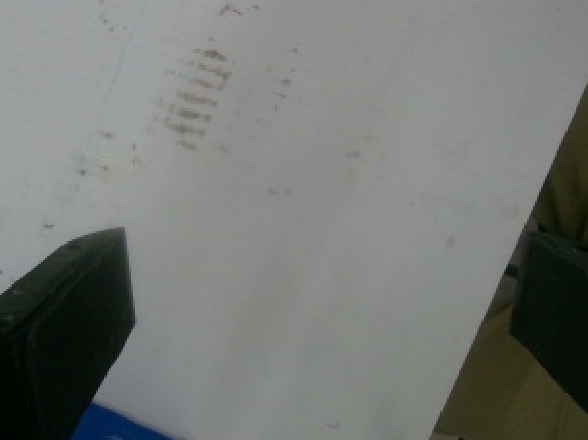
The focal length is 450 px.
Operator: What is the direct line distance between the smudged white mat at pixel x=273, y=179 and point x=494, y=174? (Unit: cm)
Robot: approximately 15cm
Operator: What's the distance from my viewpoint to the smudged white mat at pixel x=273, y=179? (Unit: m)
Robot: approximately 0.31m
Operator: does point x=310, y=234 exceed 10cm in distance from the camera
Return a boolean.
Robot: true
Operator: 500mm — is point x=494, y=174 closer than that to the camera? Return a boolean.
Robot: true
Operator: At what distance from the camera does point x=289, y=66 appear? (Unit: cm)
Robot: approximately 31cm
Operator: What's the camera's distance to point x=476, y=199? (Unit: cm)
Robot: approximately 30cm
